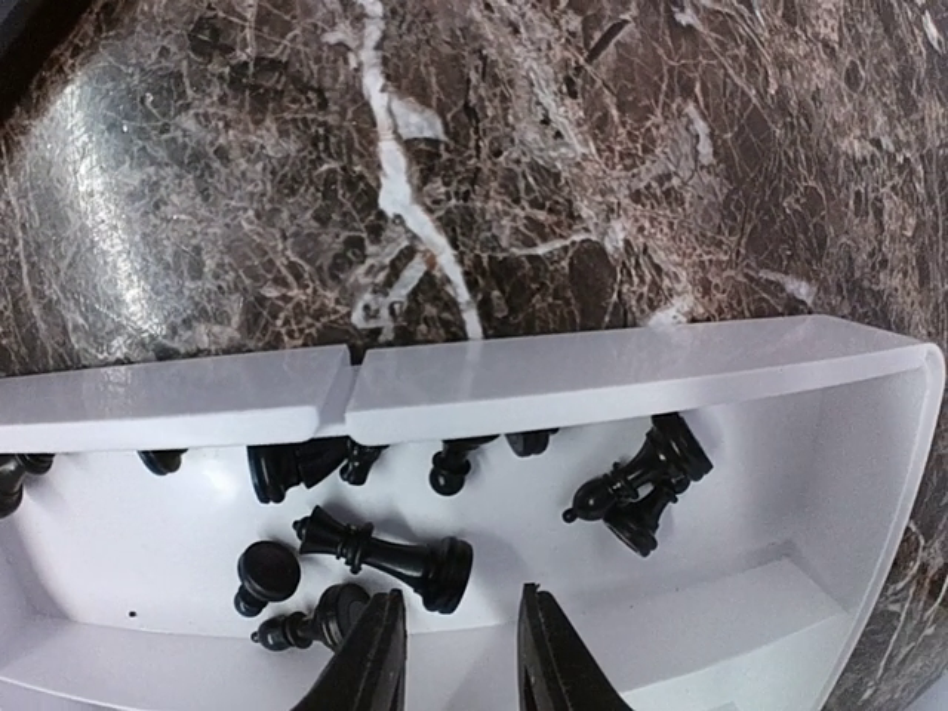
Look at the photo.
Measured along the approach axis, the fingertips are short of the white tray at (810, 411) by 4.3 centimetres.
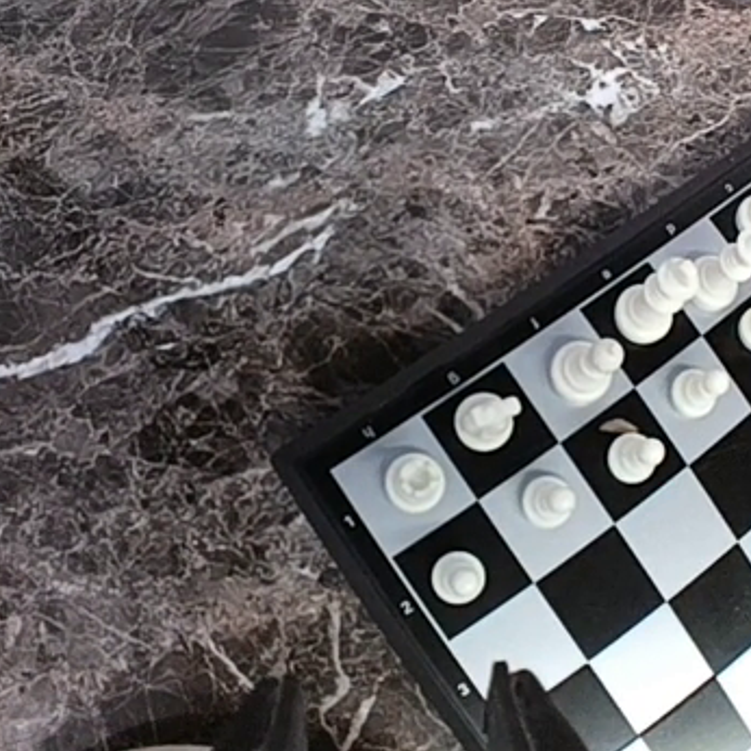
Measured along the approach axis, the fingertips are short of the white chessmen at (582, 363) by 12.4 centimetres.
